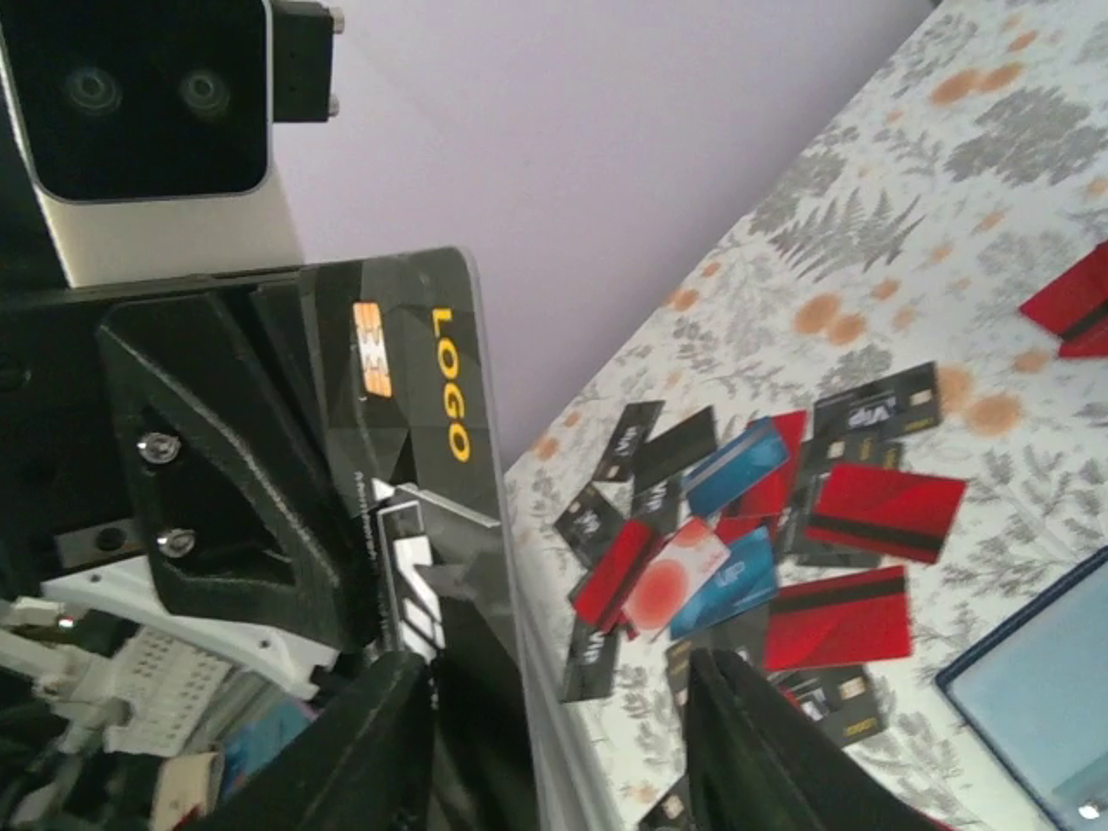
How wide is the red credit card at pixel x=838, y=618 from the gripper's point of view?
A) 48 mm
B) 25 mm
A
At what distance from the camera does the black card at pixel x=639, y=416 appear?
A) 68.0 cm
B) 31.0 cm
A
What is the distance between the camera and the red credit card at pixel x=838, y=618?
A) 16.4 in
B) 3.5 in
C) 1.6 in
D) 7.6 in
A
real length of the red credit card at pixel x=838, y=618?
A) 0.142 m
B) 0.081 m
B
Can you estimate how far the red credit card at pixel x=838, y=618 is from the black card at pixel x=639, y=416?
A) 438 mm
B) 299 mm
B
